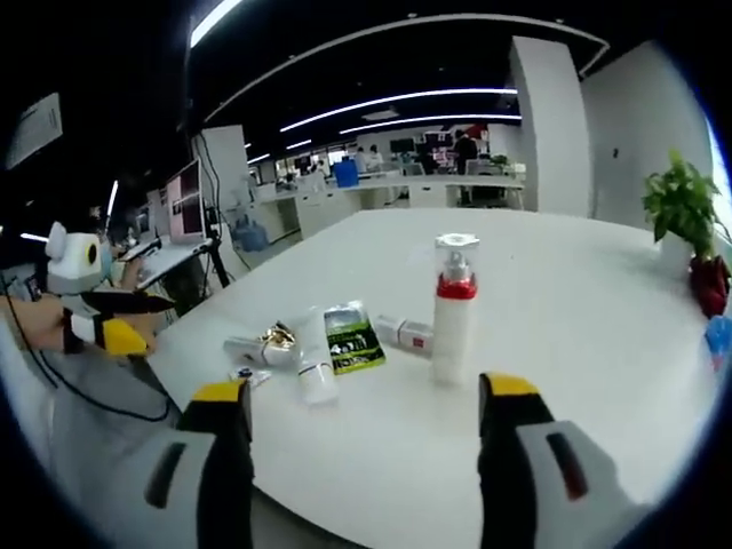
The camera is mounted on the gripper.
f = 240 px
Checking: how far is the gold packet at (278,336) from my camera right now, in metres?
I'd say 0.368 m.

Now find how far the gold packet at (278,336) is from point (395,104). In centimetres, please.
I'd say 597.6 cm.

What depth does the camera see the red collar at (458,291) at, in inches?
It's 7.6 in away.

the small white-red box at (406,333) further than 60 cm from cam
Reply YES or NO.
NO

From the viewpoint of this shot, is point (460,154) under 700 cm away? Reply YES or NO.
YES

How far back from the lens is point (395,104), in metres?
It's about 4.625 m away.

